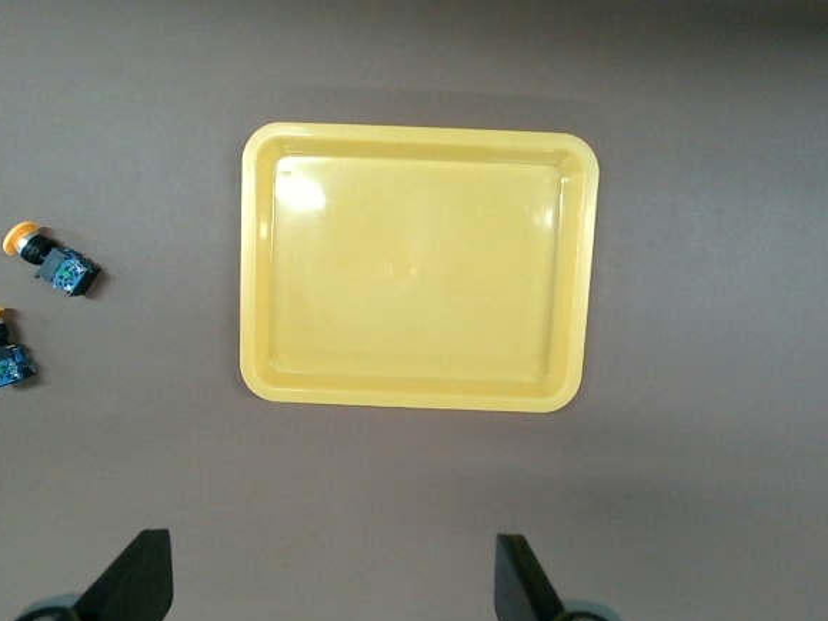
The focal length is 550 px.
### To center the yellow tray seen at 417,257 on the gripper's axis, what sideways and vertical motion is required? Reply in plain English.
It's 0.057 m to the right and 0.101 m up.

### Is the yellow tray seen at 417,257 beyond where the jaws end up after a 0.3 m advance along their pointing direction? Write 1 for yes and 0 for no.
1

